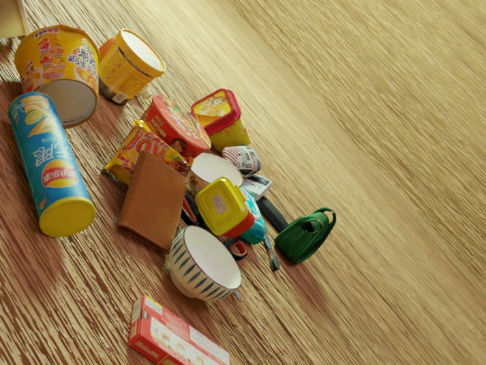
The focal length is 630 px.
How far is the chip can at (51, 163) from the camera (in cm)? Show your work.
Edges: (25, 93), (71, 235)
Real span across the line of sight ≈ 20.1 cm
Span in the image = √((71 - 25)² + (235 - 93)²) = 149 px
Distance = focal length × real span / span in the image = 630 × 20.1 / 149 = 85.0 cm
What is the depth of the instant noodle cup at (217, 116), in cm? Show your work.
Edges: (215, 90), (239, 145)
Real span across the line of sight ≈ 14.0 cm
Span in the image = √((239 - 215)² + (145 - 90)²) = 60 px
Distance = focal length × real span / span in the image = 630 × 14.0 / 60 = 147.0 cm
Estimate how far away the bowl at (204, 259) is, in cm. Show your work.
Edges: (203, 228), (203, 301)
Real span across the line of sight ≈ 10.7 cm
Span in the image = 301 - 228 = 73 px
Distance = focal length × real span / span in the image = 630 × 10.7 / 73 = 92.3 cm
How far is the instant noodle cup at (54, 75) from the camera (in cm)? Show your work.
Edges: (64, 25), (64, 127)
Real span across the line of sight ≈ 16.0 cm
Span in the image = 127 - 25 = 102 px
Distance = focal length × real span / span in the image = 630 × 16.0 / 102 = 98.8 cm
